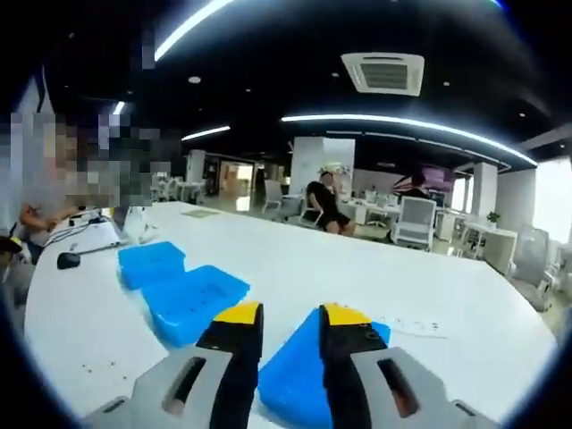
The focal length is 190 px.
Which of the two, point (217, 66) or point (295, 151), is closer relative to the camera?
point (217, 66)

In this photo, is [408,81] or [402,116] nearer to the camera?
[408,81]

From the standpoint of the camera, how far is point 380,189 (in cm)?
407.4

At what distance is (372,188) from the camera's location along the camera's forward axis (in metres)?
4.131

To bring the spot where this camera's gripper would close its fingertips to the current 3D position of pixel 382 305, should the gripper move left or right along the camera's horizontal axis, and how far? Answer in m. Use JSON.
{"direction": "right", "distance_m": 0.196}

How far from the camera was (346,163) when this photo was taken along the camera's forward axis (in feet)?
12.466

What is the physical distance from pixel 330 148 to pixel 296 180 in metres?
1.037

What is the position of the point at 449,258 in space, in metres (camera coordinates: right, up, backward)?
(0.779, -0.206, -0.665)

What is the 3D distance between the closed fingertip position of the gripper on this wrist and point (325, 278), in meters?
0.382

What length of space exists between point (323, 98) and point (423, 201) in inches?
84.89

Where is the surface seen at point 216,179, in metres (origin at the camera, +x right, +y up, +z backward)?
(-1.784, 0.919, -4.339)

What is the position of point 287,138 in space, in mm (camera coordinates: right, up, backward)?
(-53, 1793, -4063)

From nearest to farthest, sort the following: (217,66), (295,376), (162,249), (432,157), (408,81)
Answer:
(295,376) → (162,249) → (408,81) → (217,66) → (432,157)

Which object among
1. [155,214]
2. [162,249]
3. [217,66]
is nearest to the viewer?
[162,249]

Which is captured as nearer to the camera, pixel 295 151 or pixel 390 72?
pixel 390 72

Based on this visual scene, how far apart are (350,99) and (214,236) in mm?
2898

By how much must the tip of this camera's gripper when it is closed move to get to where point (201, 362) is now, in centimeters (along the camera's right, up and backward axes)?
(-4.5, 0.0, 7.7)

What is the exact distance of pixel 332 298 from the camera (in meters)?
0.392

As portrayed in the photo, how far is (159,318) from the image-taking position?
19.5cm

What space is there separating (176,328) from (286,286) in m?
0.282

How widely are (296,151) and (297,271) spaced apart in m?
3.964

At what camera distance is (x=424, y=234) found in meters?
1.808

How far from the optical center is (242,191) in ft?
13.868

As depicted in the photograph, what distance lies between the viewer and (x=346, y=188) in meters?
3.835

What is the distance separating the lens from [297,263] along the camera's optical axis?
0.572m

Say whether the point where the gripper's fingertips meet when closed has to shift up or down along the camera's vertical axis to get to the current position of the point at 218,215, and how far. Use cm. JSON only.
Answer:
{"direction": "up", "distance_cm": 6.1}

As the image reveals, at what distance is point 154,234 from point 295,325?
61.8 centimetres
